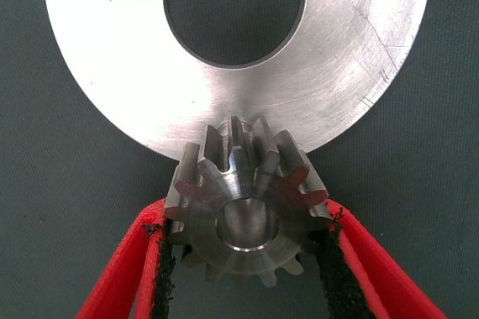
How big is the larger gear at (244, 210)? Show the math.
True span ≈ 4.4 cm
Edge pixels: (213, 279), (282, 131)
Span in the image = √((282 - 213)² + (279 - 131)²) = 163 px
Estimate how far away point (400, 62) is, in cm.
12.0
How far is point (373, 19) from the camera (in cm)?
11.5
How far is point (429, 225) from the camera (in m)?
0.154
